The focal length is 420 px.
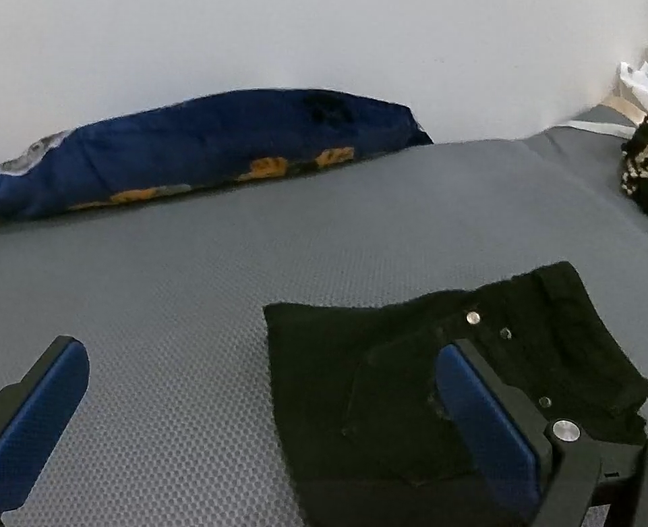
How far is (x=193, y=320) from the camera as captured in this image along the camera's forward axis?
0.371 m

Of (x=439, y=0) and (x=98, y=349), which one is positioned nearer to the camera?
(x=98, y=349)

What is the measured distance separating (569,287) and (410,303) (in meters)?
0.143

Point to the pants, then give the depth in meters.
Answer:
(393, 410), 0.270 meters

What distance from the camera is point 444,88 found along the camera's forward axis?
687 millimetres

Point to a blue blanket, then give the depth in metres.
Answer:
(178, 167), 0.518 metres

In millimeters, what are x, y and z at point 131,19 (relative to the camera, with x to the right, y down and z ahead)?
(-262, -341, 464)

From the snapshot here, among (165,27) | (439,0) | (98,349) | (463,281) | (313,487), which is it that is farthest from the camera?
(439,0)

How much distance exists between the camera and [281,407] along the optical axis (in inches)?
10.97

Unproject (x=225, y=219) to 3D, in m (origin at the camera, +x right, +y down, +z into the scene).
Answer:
(-0.122, -0.054, 0.505)

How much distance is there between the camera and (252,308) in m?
0.387

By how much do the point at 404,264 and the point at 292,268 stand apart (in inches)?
4.64

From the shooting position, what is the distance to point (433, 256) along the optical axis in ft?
1.469

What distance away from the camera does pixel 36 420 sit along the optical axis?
72 millimetres

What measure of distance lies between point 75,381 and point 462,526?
22.4 cm

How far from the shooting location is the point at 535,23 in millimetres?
663

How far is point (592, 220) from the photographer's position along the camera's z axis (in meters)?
0.503

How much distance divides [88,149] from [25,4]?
0.249 m

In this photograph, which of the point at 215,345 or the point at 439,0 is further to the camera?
the point at 439,0
